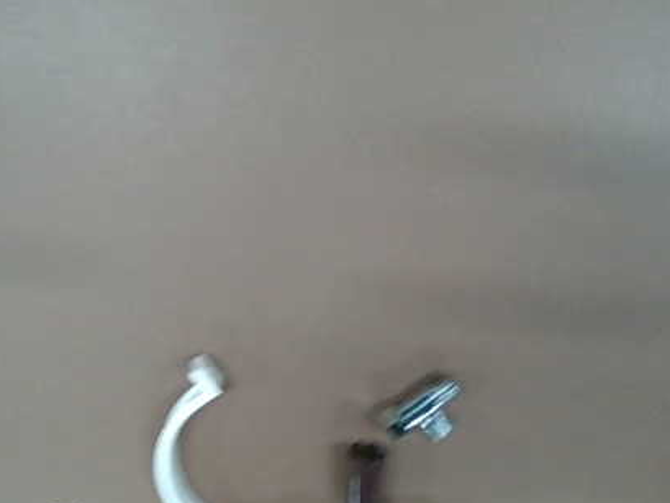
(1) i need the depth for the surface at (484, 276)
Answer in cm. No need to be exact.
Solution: The depth is 45 cm.
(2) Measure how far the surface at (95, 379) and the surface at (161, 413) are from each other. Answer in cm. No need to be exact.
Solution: I get 6 cm.
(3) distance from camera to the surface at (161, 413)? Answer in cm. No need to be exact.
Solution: 48 cm.
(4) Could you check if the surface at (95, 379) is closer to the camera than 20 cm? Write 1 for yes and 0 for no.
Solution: 0
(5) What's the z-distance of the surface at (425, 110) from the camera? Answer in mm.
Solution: I'd estimate 423 mm.
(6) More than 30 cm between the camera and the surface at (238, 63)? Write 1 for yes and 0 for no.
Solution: 1
